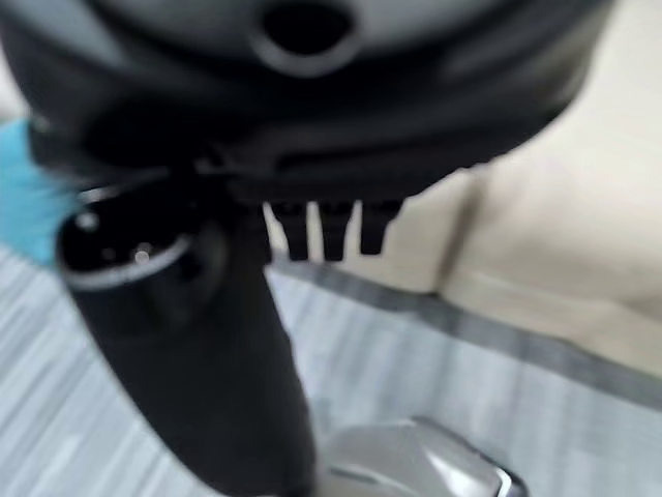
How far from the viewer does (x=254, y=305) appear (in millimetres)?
84

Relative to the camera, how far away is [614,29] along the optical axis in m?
0.351

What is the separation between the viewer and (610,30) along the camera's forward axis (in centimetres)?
35.2

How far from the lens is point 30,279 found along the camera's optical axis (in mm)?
1095

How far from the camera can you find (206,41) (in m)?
0.045

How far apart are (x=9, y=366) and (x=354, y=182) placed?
4.479 feet

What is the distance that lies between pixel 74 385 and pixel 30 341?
0.878 ft

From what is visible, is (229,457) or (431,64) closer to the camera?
(431,64)

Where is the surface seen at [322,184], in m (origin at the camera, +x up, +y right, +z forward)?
(0.017, -0.002, 0.070)

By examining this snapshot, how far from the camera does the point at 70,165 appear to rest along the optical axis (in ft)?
0.212

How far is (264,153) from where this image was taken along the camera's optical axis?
0.060 m

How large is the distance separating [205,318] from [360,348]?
2.331 ft

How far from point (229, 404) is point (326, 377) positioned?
2.264 ft

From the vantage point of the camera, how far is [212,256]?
0.227 ft

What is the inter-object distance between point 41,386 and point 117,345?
1.180 metres

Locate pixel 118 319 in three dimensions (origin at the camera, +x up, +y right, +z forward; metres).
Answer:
(-0.013, -0.044, 0.065)

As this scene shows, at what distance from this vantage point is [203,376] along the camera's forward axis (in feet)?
0.260

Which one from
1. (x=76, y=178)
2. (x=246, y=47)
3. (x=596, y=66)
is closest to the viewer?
(x=246, y=47)

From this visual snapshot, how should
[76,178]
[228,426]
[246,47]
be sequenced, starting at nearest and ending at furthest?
[246,47]
[76,178]
[228,426]

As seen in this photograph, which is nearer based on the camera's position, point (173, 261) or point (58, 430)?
point (173, 261)

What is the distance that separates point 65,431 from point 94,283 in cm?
108.8

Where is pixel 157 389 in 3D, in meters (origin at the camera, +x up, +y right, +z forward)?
(-0.033, -0.043, 0.079)

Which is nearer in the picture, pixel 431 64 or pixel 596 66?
pixel 431 64
